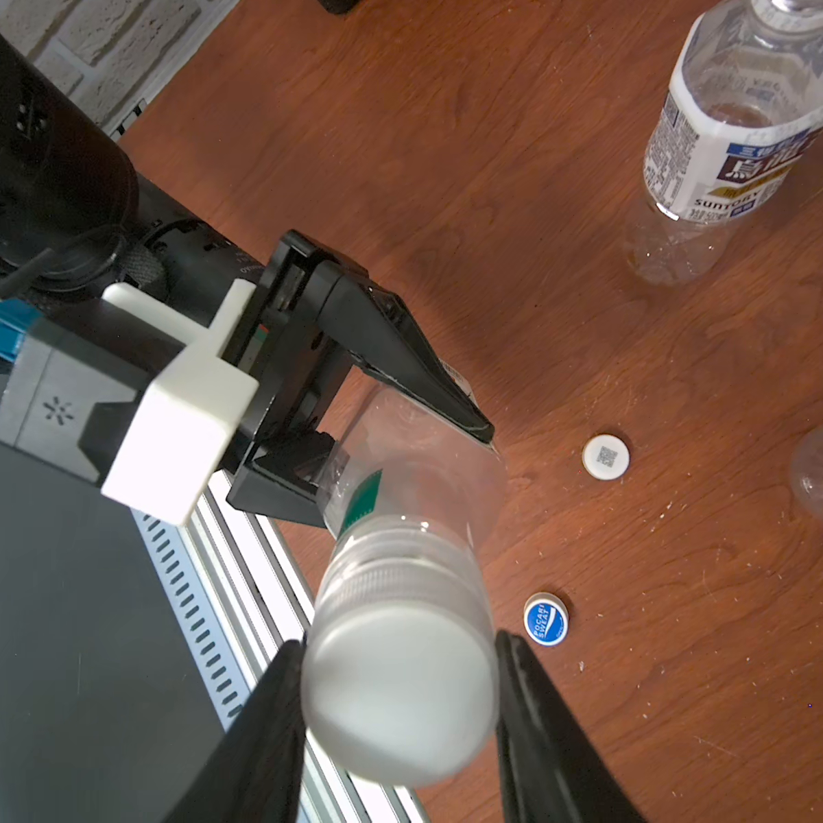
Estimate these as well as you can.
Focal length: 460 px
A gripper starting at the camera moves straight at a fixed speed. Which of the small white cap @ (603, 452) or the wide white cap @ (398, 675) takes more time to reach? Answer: the small white cap
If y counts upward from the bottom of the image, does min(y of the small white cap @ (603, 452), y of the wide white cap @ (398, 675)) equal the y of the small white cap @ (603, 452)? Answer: no
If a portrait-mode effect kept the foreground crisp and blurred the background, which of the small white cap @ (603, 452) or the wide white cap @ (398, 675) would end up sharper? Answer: the wide white cap
